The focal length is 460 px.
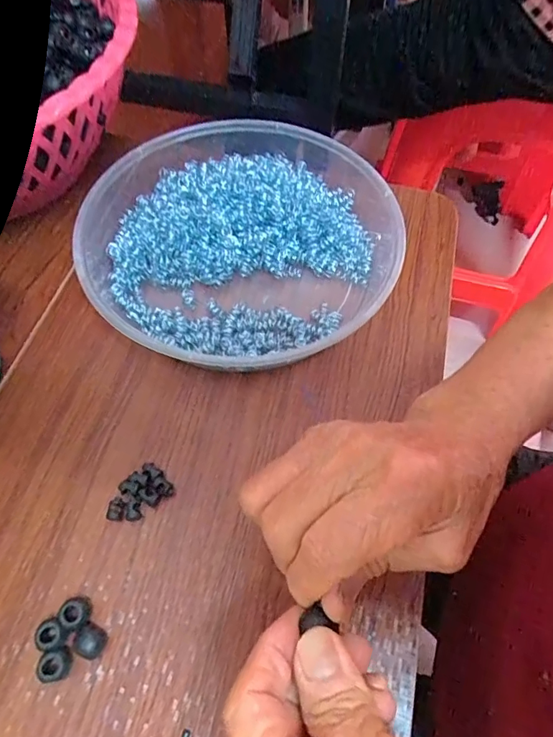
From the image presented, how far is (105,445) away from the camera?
29.5 centimetres

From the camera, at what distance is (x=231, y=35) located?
1.662ft

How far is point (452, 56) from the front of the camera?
558 millimetres

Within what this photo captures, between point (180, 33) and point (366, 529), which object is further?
point (180, 33)

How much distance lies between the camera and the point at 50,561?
0.866ft

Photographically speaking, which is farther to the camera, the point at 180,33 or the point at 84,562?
the point at 180,33

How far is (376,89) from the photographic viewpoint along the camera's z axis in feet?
2.174

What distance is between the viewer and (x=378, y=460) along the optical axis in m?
0.166

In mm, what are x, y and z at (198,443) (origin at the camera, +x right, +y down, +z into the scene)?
(-50, 48, 297)

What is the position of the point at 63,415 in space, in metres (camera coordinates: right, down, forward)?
(-0.140, 0.031, 0.303)

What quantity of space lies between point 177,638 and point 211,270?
9.43 inches

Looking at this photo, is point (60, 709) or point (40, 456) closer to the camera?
point (60, 709)

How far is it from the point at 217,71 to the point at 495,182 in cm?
90.3

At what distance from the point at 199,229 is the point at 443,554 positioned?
27.2cm

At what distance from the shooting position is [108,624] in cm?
24.6

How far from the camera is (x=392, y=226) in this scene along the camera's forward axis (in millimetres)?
337

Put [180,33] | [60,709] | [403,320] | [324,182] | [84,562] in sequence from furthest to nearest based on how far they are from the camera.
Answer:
1. [180,33]
2. [324,182]
3. [403,320]
4. [84,562]
5. [60,709]

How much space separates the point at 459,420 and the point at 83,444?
22.6 cm

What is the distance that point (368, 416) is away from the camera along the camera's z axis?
30.3 cm

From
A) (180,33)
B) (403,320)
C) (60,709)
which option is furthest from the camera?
(180,33)

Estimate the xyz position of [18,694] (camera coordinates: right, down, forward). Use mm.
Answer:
(-130, 165, 233)

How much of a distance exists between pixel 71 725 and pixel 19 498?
0.123 m

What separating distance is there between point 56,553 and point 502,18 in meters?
0.681
